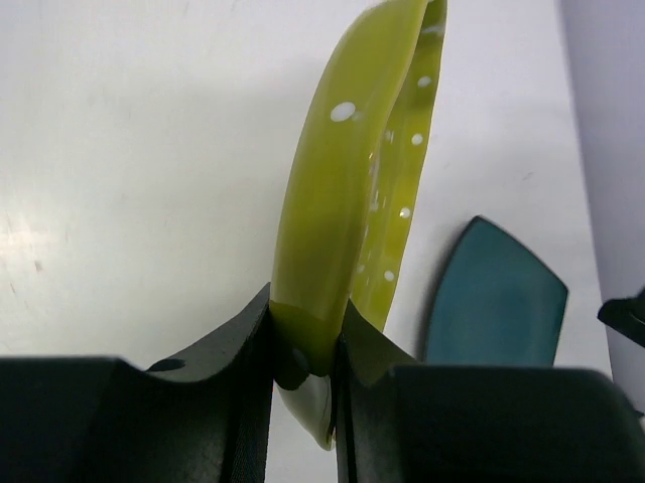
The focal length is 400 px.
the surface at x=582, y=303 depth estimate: 473mm
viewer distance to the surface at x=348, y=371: 81mm
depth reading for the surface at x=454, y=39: 408mm
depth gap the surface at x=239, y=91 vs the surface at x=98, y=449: 259mm
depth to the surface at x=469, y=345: 358mm
